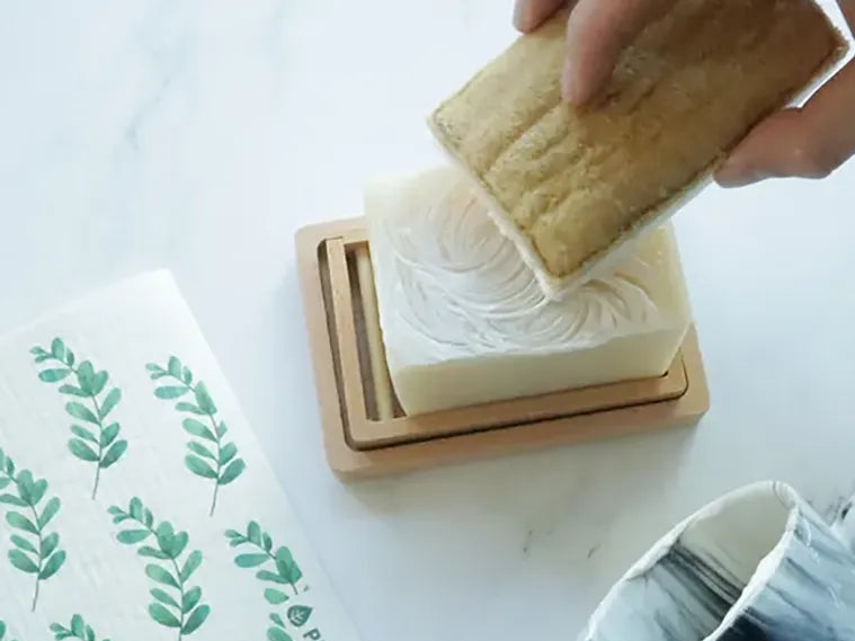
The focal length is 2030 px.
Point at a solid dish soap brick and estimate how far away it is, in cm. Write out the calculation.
Pixel: (504, 304)
Edge pixels: (373, 270), (679, 345)
Apparent span = √((679 - 373)² + (345 - 270)²) = 315 px
Physical span ≈ 9.7 cm
Depth = focal length · physical span / apparent span = 2030 · 9.7 / 315 = 62.5 cm
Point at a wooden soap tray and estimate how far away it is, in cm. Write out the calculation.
Pixel: (448, 432)
Edge pixels: (310, 344), (692, 421)
Apparent span = √((692 - 310)² + (421 - 344)²) = 390 px
Physical span ≈ 12.7 cm
Depth = focal length · physical span / apparent span = 2030 · 12.7 / 390 = 66.1 cm
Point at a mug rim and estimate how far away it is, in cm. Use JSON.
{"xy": [729, 616], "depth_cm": 47.9}
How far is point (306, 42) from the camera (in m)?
0.701
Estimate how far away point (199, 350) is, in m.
0.669
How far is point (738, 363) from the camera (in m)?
0.678
